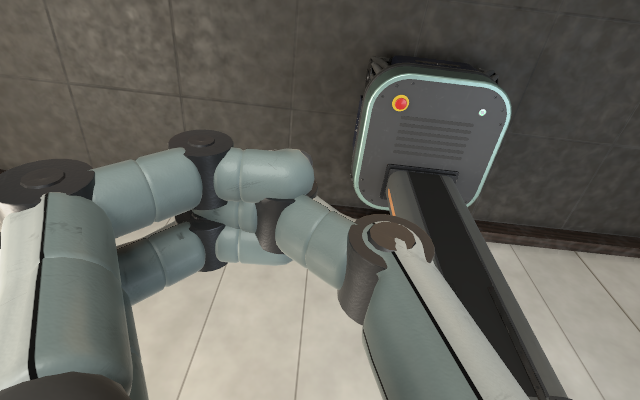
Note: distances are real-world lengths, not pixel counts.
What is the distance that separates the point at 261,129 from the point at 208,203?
4.245 feet

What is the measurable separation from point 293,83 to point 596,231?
56.51 inches

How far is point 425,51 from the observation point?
1.170 metres

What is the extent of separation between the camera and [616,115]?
1.263 metres

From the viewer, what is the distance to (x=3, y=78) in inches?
50.17

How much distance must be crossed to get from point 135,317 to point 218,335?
0.824 feet

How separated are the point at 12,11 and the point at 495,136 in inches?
61.94

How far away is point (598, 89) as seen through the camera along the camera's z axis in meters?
1.216

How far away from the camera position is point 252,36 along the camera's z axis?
3.821 ft

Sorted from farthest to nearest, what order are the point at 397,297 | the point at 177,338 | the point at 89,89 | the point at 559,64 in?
the point at 89,89, the point at 559,64, the point at 177,338, the point at 397,297

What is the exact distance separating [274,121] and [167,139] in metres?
0.430

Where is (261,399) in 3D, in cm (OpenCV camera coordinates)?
(-14.4, 49.3, 88.1)

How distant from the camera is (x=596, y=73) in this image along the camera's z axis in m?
1.187

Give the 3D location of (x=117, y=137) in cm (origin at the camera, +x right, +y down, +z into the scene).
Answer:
(-78.7, -24.3, 138.7)

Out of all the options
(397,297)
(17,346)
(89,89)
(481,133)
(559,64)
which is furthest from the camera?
(89,89)

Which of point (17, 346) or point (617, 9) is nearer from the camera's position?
point (17, 346)

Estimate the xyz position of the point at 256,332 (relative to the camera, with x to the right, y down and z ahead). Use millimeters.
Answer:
(-184, 384, 1034)

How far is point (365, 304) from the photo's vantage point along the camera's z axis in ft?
0.267

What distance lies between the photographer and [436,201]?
3.237ft

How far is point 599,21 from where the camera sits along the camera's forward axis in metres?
1.102

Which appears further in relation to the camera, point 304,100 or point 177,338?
point 304,100

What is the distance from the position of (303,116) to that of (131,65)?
61.6cm
